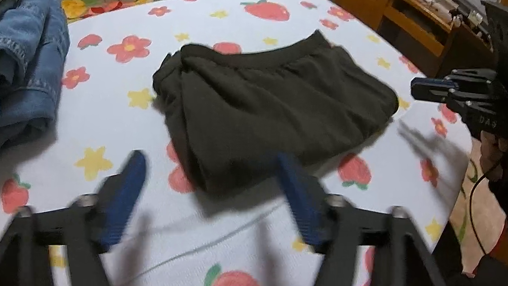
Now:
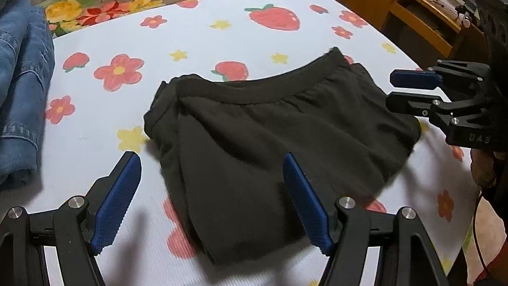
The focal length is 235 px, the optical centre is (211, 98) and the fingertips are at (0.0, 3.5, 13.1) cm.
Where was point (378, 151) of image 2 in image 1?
[357, 111]
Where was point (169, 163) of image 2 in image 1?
[172, 110]
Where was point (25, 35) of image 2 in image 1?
[47, 14]
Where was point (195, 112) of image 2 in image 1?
[197, 68]
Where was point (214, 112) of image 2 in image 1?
[212, 70]
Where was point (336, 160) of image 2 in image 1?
[316, 113]
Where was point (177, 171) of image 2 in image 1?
[180, 114]
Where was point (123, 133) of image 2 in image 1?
[132, 94]
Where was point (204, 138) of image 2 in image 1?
[204, 86]
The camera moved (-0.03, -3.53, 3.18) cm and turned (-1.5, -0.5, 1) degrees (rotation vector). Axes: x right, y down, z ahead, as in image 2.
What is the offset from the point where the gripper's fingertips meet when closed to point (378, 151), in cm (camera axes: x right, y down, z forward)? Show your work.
In image 1: (357, 111)
Lens distortion: too large to triangulate
Depth by eye ~ 13.9 cm
Right of the camera ~ 12.6 cm
Down from the camera ~ 3.9 cm
From the fingertips = (right, down, depth) - fingertips = (12.6, 3.9, 13.9) - (0.0, 3.5, 13.1) = (12.6, 0.4, 0.8) cm
Would closing now pinch that exact spot? no
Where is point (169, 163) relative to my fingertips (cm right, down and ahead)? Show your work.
In image 1: (172, 110)
Lens distortion: small
With the camera's turn undone = (172, 110) rotated by (1.5, 0.5, -1) degrees = (174, 104)
Parallax in y = 104 - 163 = -59 px
Pixels from centre = 104 - 98 = 6 px
Depth = (focal length * move down - pixels from centre * move ahead) / parallax = (235 * (-3.53) - 6 * 3.18) / (-59) = (-829.55 - 19.08) / (-59) = -848.63 / (-59) = 14.4 cm
Right of the camera ~ -2.7 cm
Down from the camera ~ 4.1 cm
From the fingertips = (right, down, depth) - fingertips = (-2.7, 4.1, 14.4) - (0.0, 3.5, 13.1) = (-2.7, 0.6, 1.3) cm
Would closing now pinch that exact spot? maybe
